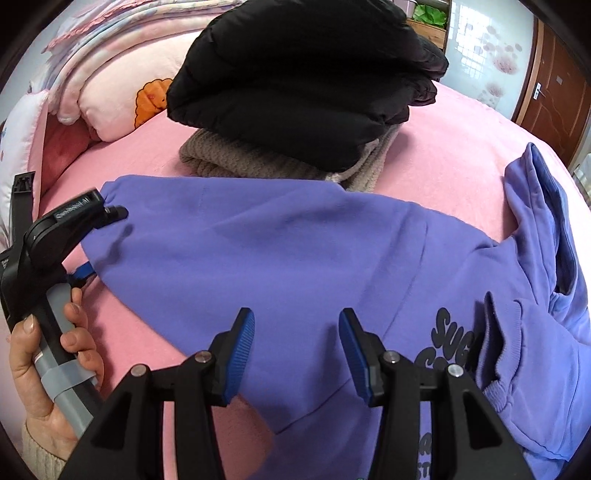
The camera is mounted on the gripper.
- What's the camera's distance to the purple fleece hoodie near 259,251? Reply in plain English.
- 7.0 inches from the camera.
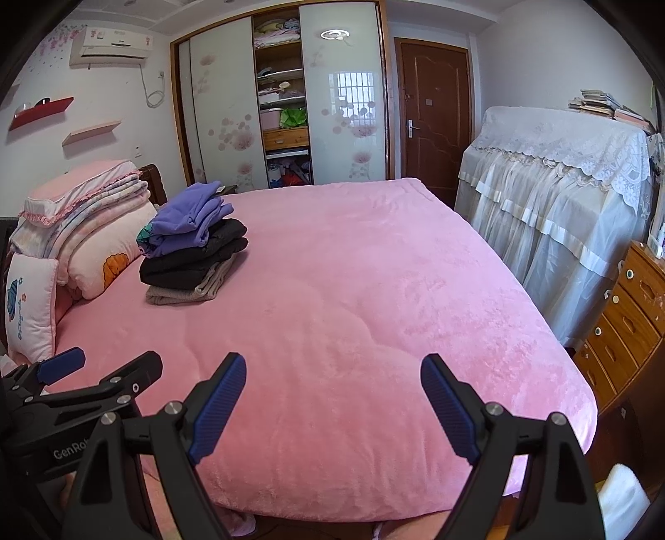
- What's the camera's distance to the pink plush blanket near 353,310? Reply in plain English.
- 22.7 inches from the camera.
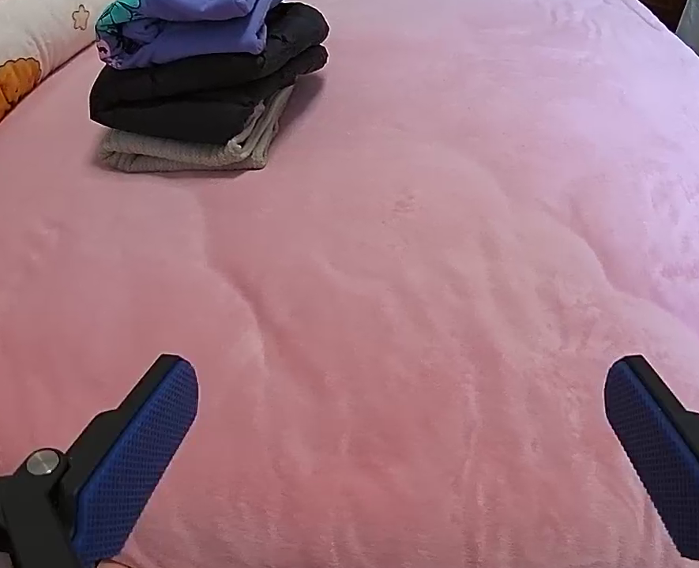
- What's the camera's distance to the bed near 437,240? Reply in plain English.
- 20.5 inches from the camera.
